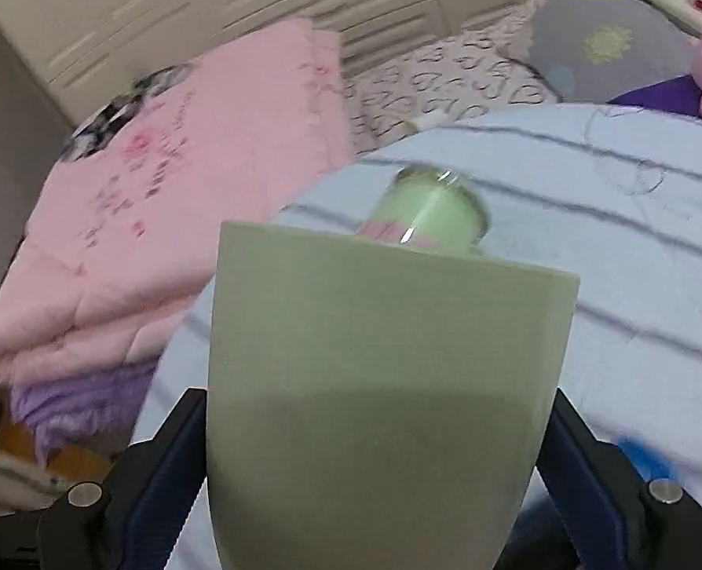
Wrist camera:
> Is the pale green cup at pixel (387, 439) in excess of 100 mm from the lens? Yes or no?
no
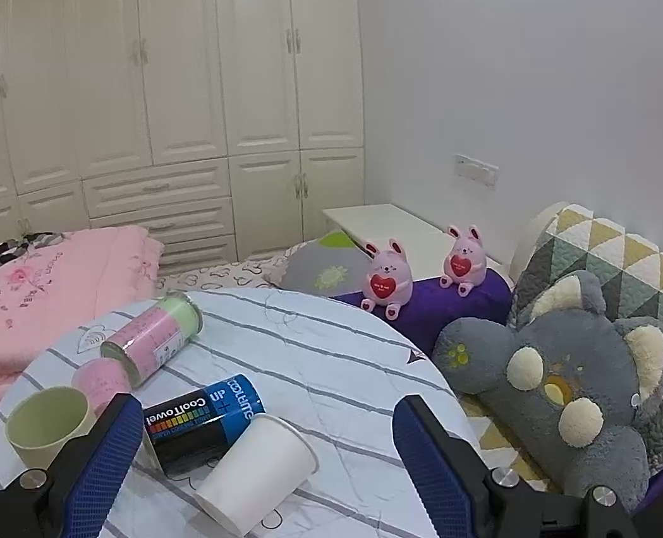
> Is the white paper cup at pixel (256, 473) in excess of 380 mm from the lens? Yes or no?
no
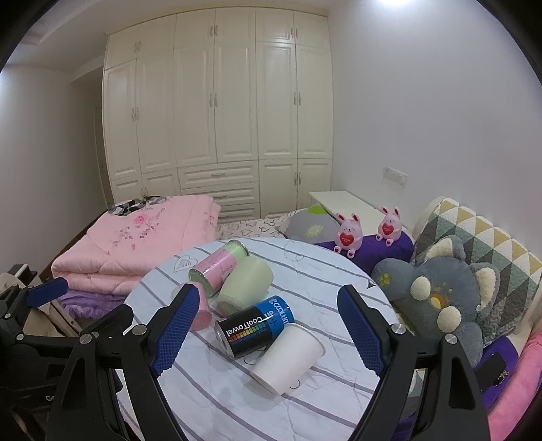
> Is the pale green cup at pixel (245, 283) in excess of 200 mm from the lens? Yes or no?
yes
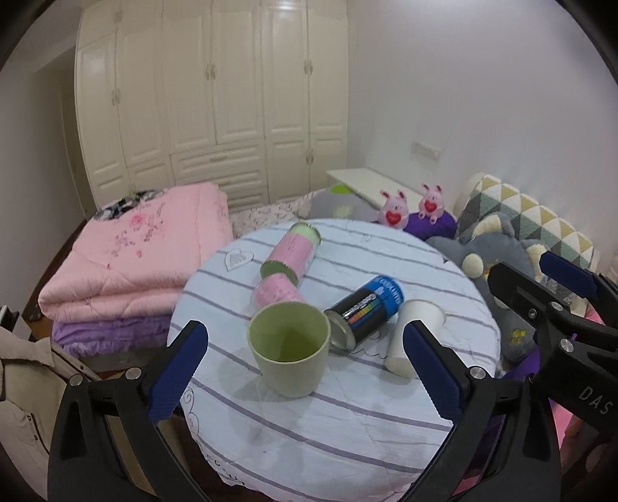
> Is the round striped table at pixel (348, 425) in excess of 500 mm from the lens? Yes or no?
no
